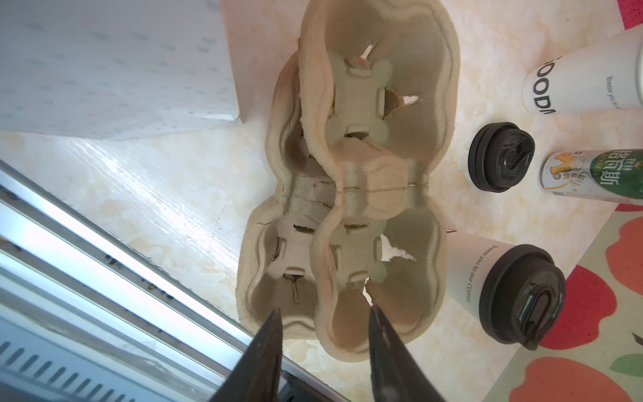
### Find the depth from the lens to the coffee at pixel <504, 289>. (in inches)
The coffee at pixel <504, 289> sits about 7 inches away.

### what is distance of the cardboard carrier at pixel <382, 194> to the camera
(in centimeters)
I'd estimate 14 centimeters.

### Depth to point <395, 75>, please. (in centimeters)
The depth is 17 centimeters.

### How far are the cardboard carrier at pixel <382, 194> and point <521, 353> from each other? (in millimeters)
Somewhere around 561 millimeters.

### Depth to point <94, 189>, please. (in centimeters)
About 19 centimeters from the camera.

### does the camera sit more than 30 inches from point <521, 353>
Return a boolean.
false

